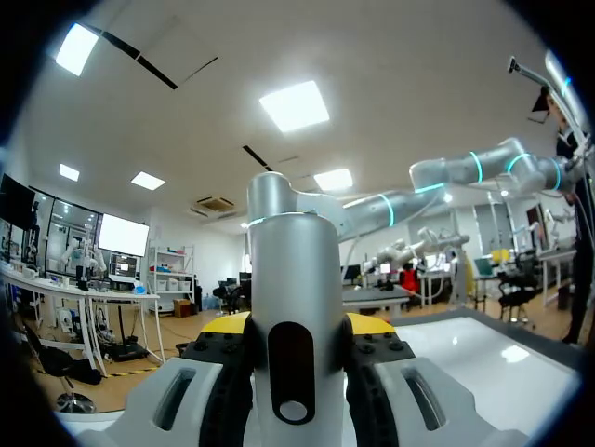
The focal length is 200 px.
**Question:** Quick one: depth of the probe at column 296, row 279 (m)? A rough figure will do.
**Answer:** 0.08 m

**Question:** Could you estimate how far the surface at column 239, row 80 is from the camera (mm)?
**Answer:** 1409 mm

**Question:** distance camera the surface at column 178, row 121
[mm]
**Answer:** 1736 mm

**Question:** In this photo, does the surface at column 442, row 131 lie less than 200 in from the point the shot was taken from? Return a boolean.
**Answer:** true

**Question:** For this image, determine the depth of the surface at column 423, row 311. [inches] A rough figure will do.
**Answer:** 126 in

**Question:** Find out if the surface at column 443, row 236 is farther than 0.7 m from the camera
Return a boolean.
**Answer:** true

